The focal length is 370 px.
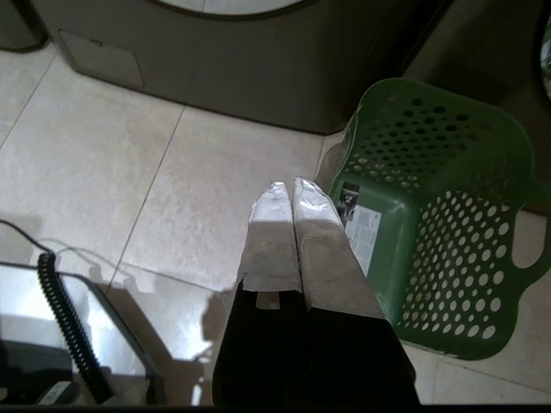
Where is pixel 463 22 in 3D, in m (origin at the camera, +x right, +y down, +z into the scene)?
(0.263, -0.258, 0.527)

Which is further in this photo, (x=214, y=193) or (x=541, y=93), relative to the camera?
(x=214, y=193)

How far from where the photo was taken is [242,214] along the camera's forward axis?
81.0cm

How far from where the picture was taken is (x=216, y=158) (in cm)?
84.2

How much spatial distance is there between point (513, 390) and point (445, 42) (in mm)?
694

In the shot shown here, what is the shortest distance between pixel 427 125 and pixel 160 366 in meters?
0.656

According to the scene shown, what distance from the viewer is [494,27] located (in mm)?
513

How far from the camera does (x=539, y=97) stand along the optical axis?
586 mm

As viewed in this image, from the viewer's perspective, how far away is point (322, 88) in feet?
2.382

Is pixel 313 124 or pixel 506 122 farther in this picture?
pixel 313 124

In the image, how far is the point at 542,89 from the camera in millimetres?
564

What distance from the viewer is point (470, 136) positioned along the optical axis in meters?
0.645

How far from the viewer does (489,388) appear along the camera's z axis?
761 mm

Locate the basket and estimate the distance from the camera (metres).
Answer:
(436, 218), 0.769 metres

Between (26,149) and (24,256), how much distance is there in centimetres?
23.9

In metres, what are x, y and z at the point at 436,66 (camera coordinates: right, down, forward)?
(0.261, -0.228, 0.611)

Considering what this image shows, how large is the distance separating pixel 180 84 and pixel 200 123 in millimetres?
107

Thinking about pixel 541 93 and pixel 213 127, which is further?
pixel 213 127
